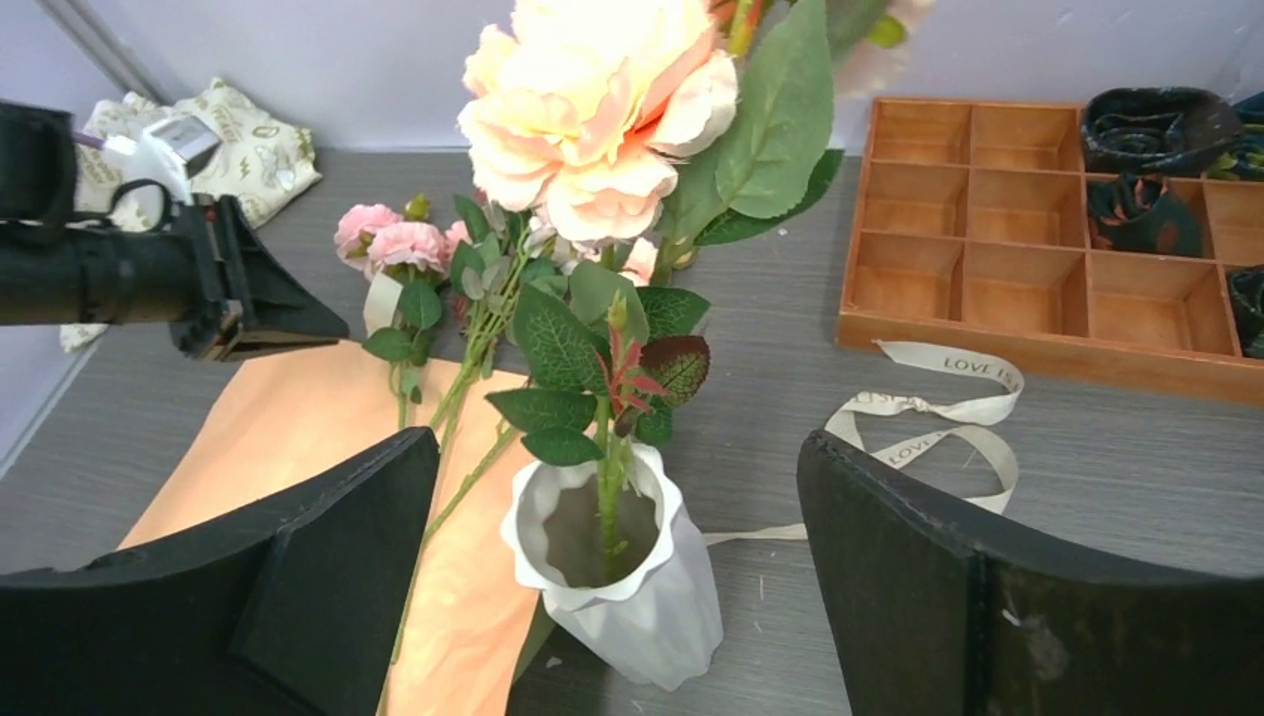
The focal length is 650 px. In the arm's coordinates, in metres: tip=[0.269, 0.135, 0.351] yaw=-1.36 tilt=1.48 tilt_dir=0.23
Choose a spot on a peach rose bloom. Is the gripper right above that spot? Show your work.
Peach rose bloom: pixel (602, 88)
Spot straight below the gripper: (680, 603)
Error right in the picture ≈ 0.009 m (as if seen from straight overhead; perspective puts the point's pixel left of the landing spot)
Error up in the picture ≈ 0.060 m
Picture right, in the arm's axes = (cos(yaw), sin(yaw)) = (cos(-1.36), sin(-1.36)) = (0.209, -0.978)
Picture up, in the arm's axes = (-sin(yaw), cos(yaw)) = (0.978, 0.209)
Move = error right × picture right + error up × picture up = 0.009 × (0.209, -0.978) + 0.060 × (0.978, 0.209) = (0.061, 0.004) m
Target = tip + move = (0.269, 0.135) + (0.061, 0.004) = (0.330, 0.139) m
Length of the move = √(0.061² + 0.004²) = 0.061 m
Lined up (within 0.02 m)? 0.061 ≥ 0.02, so no
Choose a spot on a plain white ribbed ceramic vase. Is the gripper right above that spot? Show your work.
Plain white ribbed ceramic vase: pixel (643, 619)
Spot straight below the gripper: (680, 603)
Error right in the picture ≈ -0.014 m
Error up in the picture ≈ -0.008 m
Picture right, in the arm's axes = (cos(yaw), sin(yaw)) = (cos(-1.36), sin(-1.36)) = (0.209, -0.978)
Picture up, in the arm's axes = (-sin(yaw), cos(yaw)) = (0.978, 0.209)
Move = error right × picture right + error up × picture up = -0.014 × (0.209, -0.978) + (-0.008) × (0.978, 0.209) = (-0.011, 0.012) m
Target = tip + move = (0.269, 0.135) + (-0.011, 0.012) = (0.258, 0.147) m
Length of the move = √((-0.011)² + 0.012²) = 0.016 m
Lined up (within 0.02 m)? 0.016 < 0.02, so yes
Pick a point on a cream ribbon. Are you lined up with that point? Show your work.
Cream ribbon: pixel (941, 358)
Spot straight below the gripper: (680, 603)
Error right in the picture ≈ 0.196 m
Error up in the picture ≈ 0.218 m
Picture right, in the arm's axes = (cos(yaw), sin(yaw)) = (cos(-1.36), sin(-1.36)) = (0.209, -0.978)
Picture up, in the arm's axes = (-sin(yaw), cos(yaw)) = (0.978, 0.209)
Move = error right × picture right + error up × picture up = 0.196 × (0.209, -0.978) + 0.218 × (0.978, 0.209) = (0.254, -0.146) m
Target = tip + move = (0.269, 0.135) + (0.254, -0.146) = (0.523, -0.011) m
Length of the move = √(0.254² + (-0.146)²) = 0.293 m
Lined up (within 0.02 m)? 0.293 ≥ 0.02, so no
